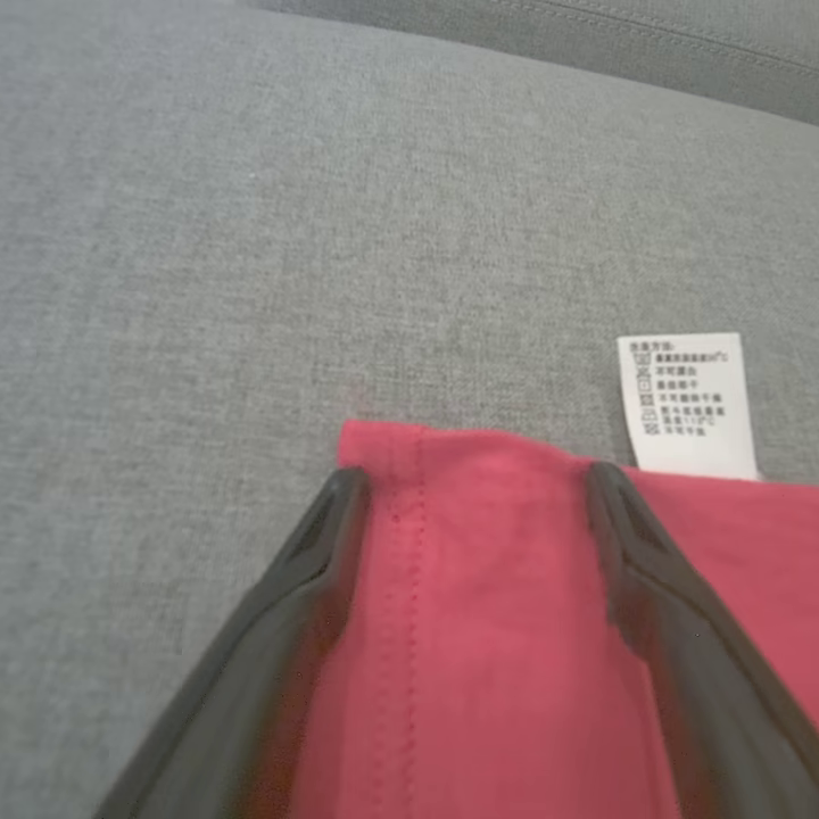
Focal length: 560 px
Operator: Estimate the label near x=683, y=371's real width, not how big it looks in the image. Answer in inches. A rough figure will do. Answer in JSON.
Robot: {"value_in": 1}
Operator: At what distance from the camera does the label near x=683, y=371 appear, in inches? A rough figure will do. Answer in JSON.
Robot: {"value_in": 5}
